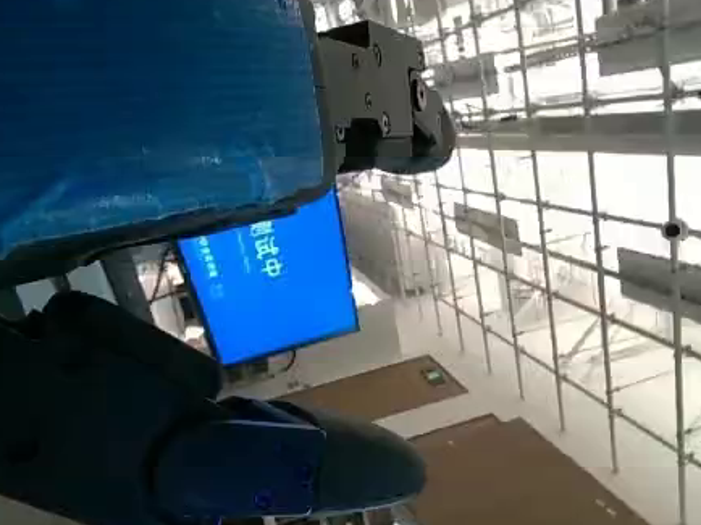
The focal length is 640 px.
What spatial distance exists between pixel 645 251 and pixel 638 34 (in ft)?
3.384

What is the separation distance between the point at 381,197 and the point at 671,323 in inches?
113.61

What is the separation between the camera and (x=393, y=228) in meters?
5.449

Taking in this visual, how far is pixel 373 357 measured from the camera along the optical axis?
4797mm

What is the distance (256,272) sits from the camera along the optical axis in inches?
52.70

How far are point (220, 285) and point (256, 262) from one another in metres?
0.088

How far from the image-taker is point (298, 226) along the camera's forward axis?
133.3cm

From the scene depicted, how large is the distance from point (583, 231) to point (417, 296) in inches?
74.60

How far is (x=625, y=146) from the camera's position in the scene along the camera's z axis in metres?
3.045

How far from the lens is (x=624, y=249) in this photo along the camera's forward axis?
3.321m

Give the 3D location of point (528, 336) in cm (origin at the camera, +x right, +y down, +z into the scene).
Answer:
(120.0, 50.3, 425.9)

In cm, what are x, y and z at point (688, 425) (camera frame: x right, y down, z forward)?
(167.0, 80.5, 308.2)

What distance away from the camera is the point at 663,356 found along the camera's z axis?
10.713ft

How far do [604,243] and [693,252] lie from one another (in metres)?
0.605

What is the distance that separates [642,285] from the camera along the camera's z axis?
3.270 m

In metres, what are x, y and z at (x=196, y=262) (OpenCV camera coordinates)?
(-0.315, 0.001, 1.294)

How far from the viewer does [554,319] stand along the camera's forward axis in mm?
4027
